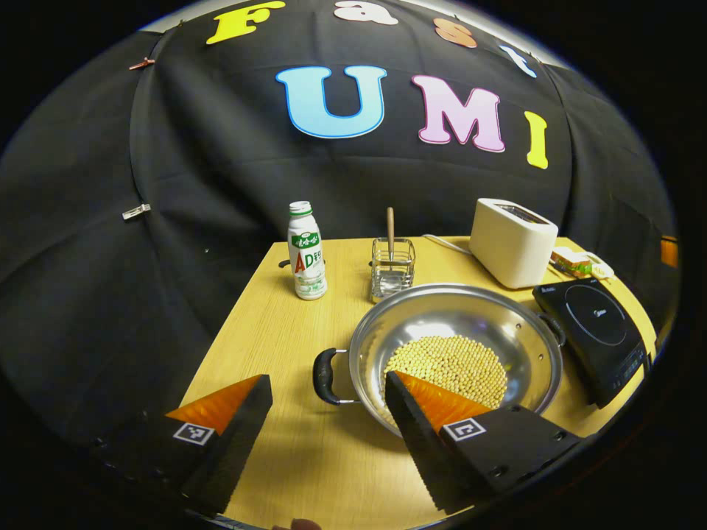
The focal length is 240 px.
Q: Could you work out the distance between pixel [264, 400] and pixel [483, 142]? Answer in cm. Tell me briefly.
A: Best guess: 95.4 cm.
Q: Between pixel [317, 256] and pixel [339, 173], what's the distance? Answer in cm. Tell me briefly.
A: It comes to 40.5 cm.
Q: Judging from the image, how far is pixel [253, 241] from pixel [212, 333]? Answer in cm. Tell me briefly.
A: The distance is about 42.8 cm.
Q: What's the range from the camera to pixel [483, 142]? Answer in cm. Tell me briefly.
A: Close to 64.7 cm.
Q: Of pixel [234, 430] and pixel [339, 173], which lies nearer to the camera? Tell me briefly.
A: That's pixel [234, 430].
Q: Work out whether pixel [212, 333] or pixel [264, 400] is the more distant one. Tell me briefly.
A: Pixel [212, 333] is farther.
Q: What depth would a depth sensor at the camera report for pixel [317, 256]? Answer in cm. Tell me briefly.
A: Its depth is about 39.8 cm.
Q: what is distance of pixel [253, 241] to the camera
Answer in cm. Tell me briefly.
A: It's about 70.1 cm away.
